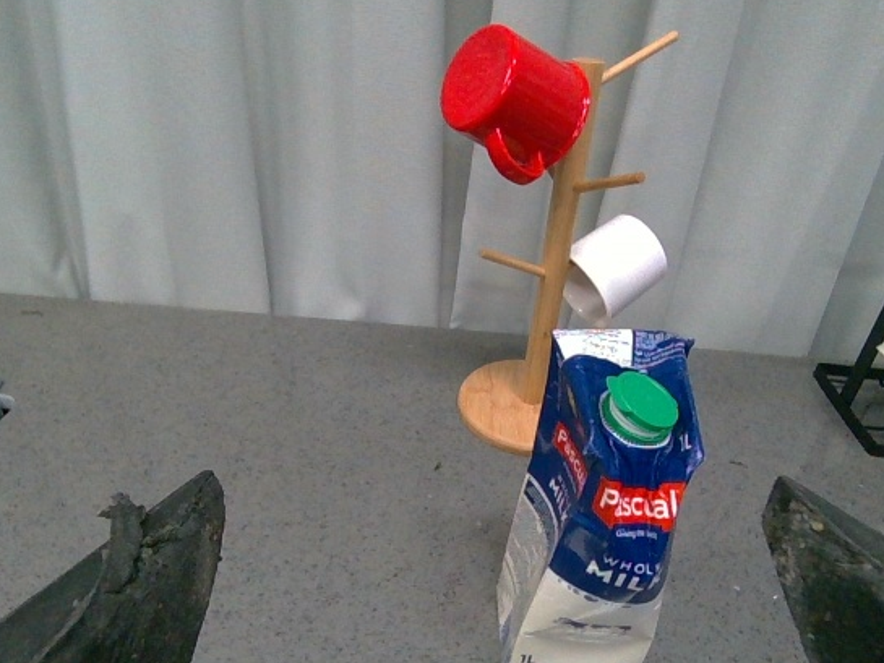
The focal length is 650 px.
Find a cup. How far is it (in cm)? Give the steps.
Pixel: (618, 261)
Edges: (569, 304), (651, 230)
Size in pixels = √((651 - 569)² + (304 - 230)²) = 110 px
Physical size ≈ 9.1 cm
Depth = focal length × physical size / size in pixels = 650 × 9.1 / 110 = 53.8 cm
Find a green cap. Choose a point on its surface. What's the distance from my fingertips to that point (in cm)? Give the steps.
Where the fingertips would meet: at (495, 496), depth ≈ 10.2 cm
Green cap: at (641, 409), depth ≈ 27.1 cm
Forward = object depth - fingertip depth = 27.1 - 10.2 = 16.9 cm
Right of the fingertips ≈ 7.8 cm
Down from the fingertips ≈ -0.6 cm
Straight-line distance = √(forward² + right² + down²) = √(16.9² + 7.8² + (-0.6)²) = 18.6 cm
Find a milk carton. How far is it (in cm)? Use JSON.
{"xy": [618, 449], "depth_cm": 27.1}
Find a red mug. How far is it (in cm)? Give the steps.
Pixel: (511, 96)
Edges: (448, 69), (575, 140)
Size in pixels = √((575 - 448)² + (140 - 69)²) = 145 px
Physical size ≈ 9.3 cm
Depth = focal length × physical size / size in pixels = 650 × 9.3 / 145 = 41.7 cm
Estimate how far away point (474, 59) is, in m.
0.403
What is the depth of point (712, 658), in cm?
39.5
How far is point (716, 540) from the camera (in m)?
0.477
